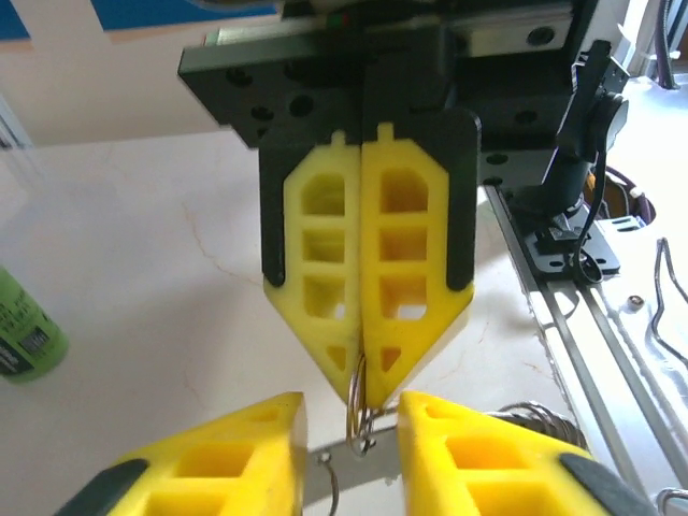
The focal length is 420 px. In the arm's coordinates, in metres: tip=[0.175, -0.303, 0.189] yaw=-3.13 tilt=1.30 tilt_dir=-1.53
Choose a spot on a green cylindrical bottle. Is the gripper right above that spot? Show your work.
Green cylindrical bottle: pixel (32, 341)
Where the gripper would land: (351, 414)
Gap right in the image ~ -0.251 m
Gap up in the image ~ 0.144 m
Image right, in the arm's axes = (cos(yaw), sin(yaw)) = (cos(-3.13), sin(-3.13)) = (-1.000, -0.012)
Image up, in the arm's axes = (-sin(yaw), cos(yaw)) = (0.012, -1.000)
Move = gap right * image right + gap up * image up = -0.251 * (-1.000, -0.012) + 0.144 * (0.012, -1.000) = (0.253, -0.141) m
Target = tip + move = (0.175, -0.303) + (0.253, -0.141) = (0.428, -0.444) m
Distance to move = sqrt(0.253**2 + (-0.141)**2) = 0.290 m
Lined up (within 0.02 m)? 0.290 >= 0.02, so no
